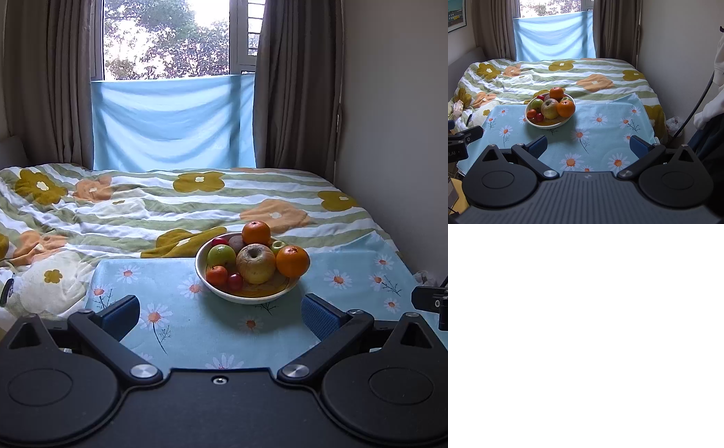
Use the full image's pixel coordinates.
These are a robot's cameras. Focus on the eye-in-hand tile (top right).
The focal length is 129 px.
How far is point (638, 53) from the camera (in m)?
1.391
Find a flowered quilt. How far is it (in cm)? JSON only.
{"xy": [568, 76], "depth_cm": 111.0}
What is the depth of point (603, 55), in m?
1.594
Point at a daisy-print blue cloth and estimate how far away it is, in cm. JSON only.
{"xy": [600, 130], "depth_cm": 42.7}
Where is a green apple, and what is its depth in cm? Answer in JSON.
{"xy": [537, 103], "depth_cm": 46.0}
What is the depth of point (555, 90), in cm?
48.4
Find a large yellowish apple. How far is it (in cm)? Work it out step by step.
Pixel: (550, 108)
Edges: (549, 98), (549, 119)
Span in the image = 119 - 98 = 21 px
Actual span: about 7.3 cm
Distance from the camera = focal length * actual span / span in the image = 129 * 7.3 / 21 = 44.8 cm
